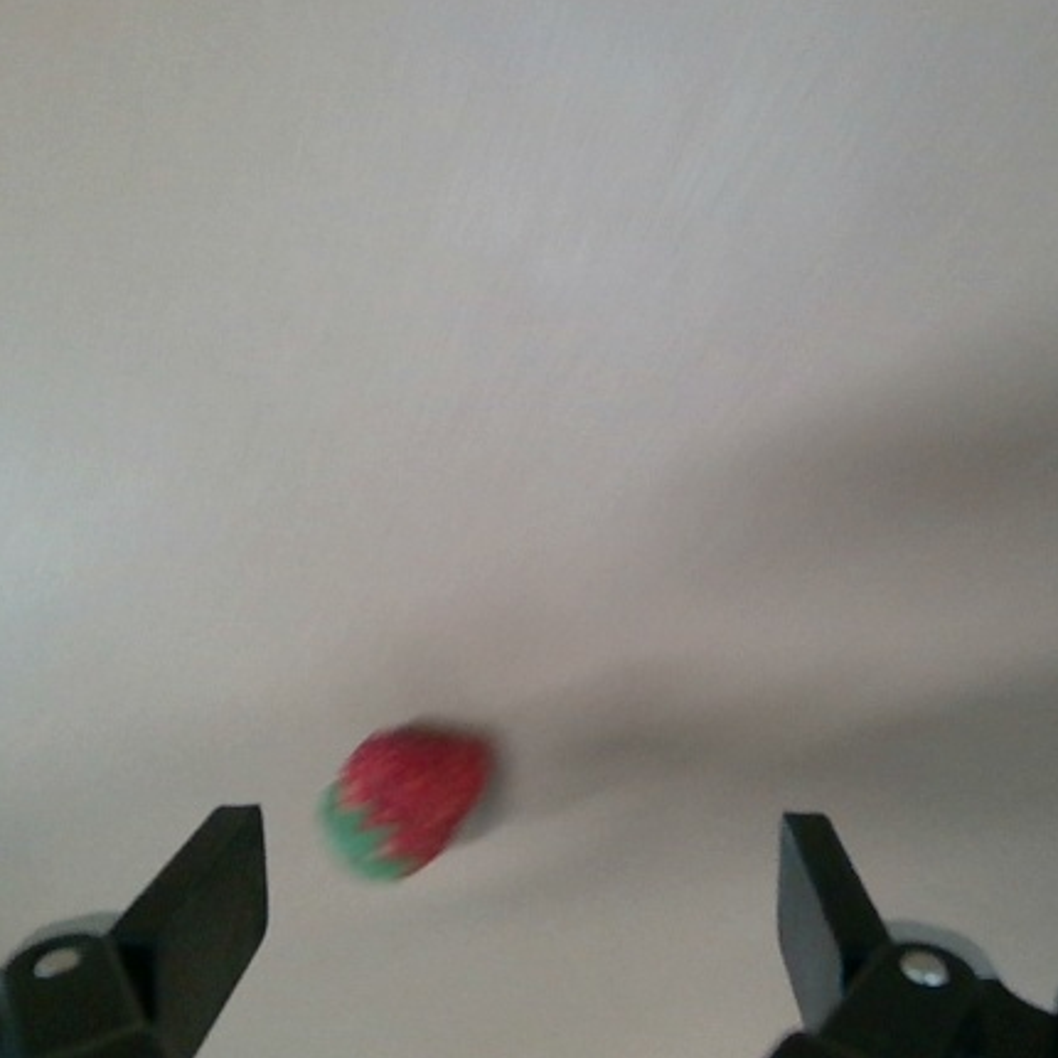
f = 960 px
the strawberry @ <414, 781>_width ... 31mm
the strawberry @ <414, 781> depth from viewpoint ... 230mm
